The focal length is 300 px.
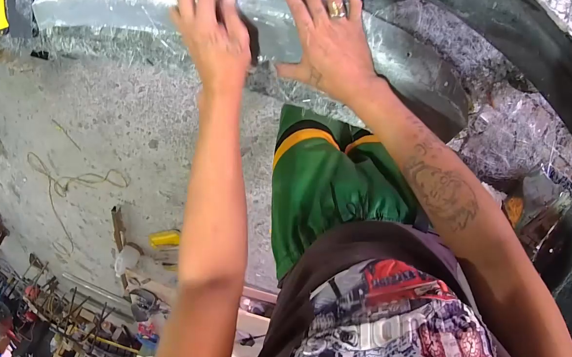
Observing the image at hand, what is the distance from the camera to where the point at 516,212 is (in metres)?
0.443

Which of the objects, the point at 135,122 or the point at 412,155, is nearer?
the point at 412,155

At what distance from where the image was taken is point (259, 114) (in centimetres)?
134.0

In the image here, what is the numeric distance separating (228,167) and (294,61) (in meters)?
0.162

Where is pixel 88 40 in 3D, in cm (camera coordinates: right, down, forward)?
(-37.3, -27.4, 44.4)

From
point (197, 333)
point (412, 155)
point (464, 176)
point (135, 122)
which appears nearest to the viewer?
point (197, 333)

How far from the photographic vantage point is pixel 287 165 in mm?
616

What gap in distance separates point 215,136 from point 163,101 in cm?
120.0

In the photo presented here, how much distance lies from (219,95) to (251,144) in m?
1.112

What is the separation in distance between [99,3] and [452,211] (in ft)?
1.804

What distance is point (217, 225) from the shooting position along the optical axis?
32.3 cm

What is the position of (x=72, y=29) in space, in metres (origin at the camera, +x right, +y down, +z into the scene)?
(-0.413, -0.304, 0.430)

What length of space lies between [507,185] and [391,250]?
367mm

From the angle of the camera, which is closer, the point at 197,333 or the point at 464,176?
the point at 197,333

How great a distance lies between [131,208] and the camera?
6.068ft

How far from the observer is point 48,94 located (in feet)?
4.564

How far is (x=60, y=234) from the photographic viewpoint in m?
2.453

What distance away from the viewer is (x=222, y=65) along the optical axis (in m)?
0.317

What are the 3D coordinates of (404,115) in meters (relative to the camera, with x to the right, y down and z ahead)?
(0.138, -0.072, 0.323)

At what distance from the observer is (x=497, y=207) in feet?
0.813

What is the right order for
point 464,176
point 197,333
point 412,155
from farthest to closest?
point 412,155
point 464,176
point 197,333

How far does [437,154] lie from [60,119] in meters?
2.012
